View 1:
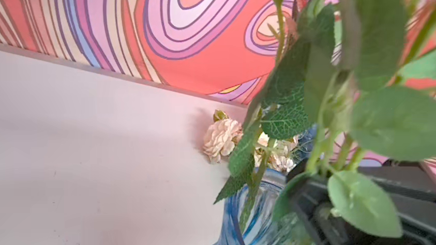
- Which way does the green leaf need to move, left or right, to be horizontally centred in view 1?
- left
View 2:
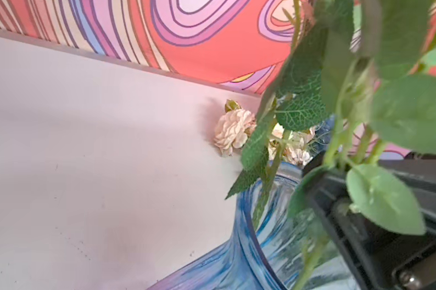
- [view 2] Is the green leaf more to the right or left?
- right
